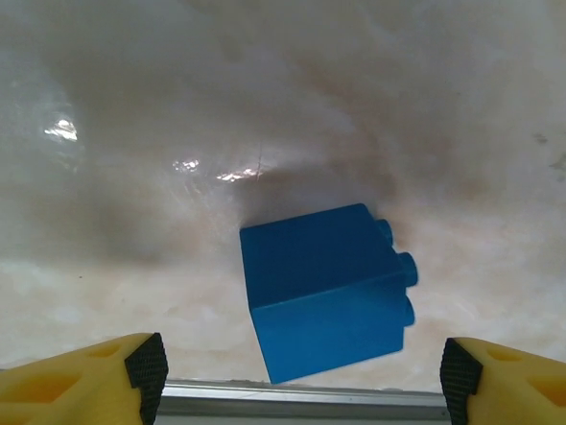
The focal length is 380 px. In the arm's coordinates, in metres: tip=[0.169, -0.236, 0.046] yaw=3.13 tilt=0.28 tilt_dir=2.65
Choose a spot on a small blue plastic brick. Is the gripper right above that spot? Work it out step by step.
Small blue plastic brick: pixel (327, 279)
Going straight down, the gripper lands at: (301, 346)
Error right in the image ≈ 0.007 m
Error up in the image ≈ 0.018 m
Image right, in the arm's axes = (cos(yaw), sin(yaw)) = (cos(3.13), sin(3.13)) = (-1.000, 0.012)
Image up, in the arm's axes = (-sin(yaw), cos(yaw)) = (-0.012, -1.000)
Move = error right × image right + error up × image up = 0.007 × (-1.000, 0.012) + 0.018 × (-0.012, -1.000) = (-0.007, -0.018) m
Goal = tip + move = (0.169, -0.236) + (-0.007, -0.018) = (0.162, -0.254) m
Length of the move = √((-0.007)² + (-0.018)²) = 0.019 m
Lined up (within 0.02 m)? 0.019 < 0.02, so yes
